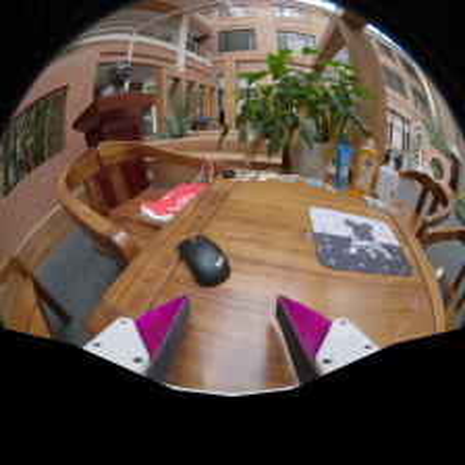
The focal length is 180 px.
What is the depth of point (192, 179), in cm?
190.9
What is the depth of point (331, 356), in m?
0.06
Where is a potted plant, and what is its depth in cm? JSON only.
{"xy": [312, 113], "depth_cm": 83.4}
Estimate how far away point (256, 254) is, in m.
0.29
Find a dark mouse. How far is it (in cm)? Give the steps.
Pixel: (206, 262)
Edge pixels: (191, 268), (221, 250)
Size in the image = sqrt((221 - 191)^2 + (268 - 250)^2) = 35 px
Physical size: about 5.1 cm
Distance = focal length * physical size / size in the image = 180 * 5.1 / 35 = 26.2 cm
